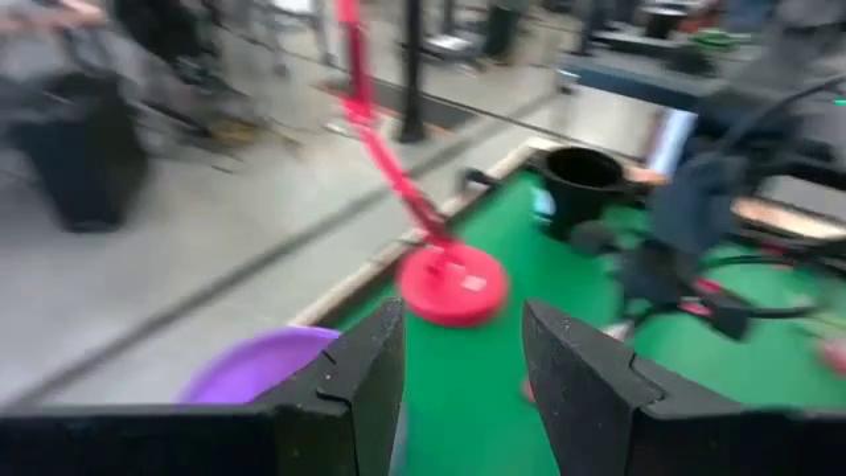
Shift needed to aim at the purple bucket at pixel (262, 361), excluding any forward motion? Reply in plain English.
Aligning the claw with the purple bucket at pixel (262, 361) in the end effector's frame takes 15.3 centimetres to the left and 16.7 centimetres down.
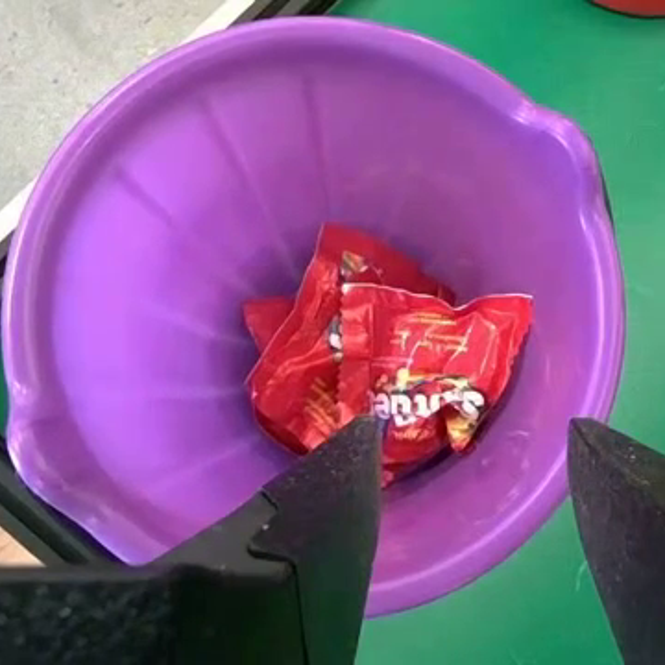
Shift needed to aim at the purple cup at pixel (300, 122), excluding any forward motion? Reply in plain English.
Aligning the claw with the purple cup at pixel (300, 122) in the end effector's frame takes 5.2 centimetres to the left and 5.5 centimetres up.
